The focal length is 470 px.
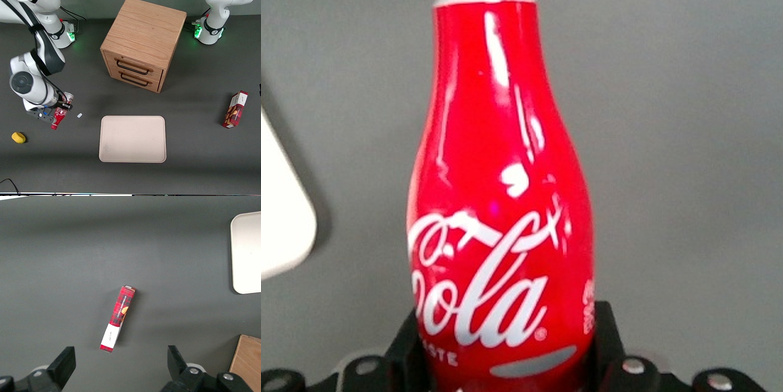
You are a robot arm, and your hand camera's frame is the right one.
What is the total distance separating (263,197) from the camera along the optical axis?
371 mm

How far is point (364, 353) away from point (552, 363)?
338mm

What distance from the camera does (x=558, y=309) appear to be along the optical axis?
11.7 centimetres

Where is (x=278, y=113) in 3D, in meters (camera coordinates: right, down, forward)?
(-0.184, -0.063, 0.356)

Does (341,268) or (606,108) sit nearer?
(606,108)

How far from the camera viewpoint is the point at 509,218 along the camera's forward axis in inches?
4.29

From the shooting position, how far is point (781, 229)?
40.6 centimetres

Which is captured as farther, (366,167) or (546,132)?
(366,167)

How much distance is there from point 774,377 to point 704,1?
351 millimetres

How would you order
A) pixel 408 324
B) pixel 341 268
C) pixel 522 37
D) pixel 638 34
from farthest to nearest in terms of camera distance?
pixel 341 268
pixel 638 34
pixel 408 324
pixel 522 37

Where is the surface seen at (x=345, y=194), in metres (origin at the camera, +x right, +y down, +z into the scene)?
(-0.139, -0.002, 0.377)

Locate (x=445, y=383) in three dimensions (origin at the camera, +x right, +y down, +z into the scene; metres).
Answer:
(-0.020, 0.048, 0.126)

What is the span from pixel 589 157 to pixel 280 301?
27.9 cm

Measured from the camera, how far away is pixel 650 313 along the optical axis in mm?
421

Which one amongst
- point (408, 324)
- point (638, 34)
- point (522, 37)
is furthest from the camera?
point (638, 34)

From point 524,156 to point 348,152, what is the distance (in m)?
0.291

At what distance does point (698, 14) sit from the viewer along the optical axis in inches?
13.84

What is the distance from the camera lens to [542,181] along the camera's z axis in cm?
11.2

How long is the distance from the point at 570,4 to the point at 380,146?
182 mm

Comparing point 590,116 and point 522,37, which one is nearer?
point 522,37

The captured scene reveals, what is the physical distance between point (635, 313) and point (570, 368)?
0.313 metres

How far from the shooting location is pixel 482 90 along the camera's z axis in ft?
0.360

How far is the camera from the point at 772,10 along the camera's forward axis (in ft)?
1.159
